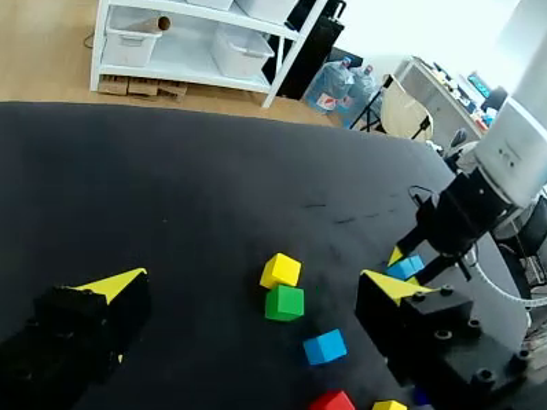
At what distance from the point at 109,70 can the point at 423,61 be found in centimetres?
277.2

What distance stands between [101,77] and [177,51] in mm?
520

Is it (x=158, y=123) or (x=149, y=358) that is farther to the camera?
(x=158, y=123)

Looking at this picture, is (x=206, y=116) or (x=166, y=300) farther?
(x=206, y=116)

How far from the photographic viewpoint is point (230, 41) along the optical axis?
1477mm

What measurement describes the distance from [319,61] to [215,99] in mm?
810

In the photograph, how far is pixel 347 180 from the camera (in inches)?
19.64

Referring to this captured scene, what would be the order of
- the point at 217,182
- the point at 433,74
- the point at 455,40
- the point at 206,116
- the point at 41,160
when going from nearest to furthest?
1. the point at 41,160
2. the point at 217,182
3. the point at 206,116
4. the point at 433,74
5. the point at 455,40

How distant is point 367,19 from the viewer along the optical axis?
6.952ft

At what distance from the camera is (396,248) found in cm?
38.7

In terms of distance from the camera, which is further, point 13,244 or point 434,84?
point 434,84

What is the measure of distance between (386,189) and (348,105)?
1.800 m

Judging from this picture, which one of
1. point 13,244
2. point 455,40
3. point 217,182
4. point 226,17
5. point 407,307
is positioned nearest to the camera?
point 407,307

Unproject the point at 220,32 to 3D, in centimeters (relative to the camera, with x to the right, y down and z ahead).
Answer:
(-32.0, -106.7, 154.7)

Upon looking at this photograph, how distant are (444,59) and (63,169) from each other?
11.545 feet

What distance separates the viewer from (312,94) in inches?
84.24

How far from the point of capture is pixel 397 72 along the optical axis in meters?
2.611

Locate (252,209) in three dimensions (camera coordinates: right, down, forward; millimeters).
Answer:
(-27, 6, 368)

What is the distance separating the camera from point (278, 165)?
0.439 metres

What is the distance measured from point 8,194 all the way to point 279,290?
0.310 metres

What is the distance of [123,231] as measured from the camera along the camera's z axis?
0.269 metres

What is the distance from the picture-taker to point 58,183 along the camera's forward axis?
255mm

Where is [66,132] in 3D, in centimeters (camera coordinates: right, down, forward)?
(-26.4, -8.5, 29.2)
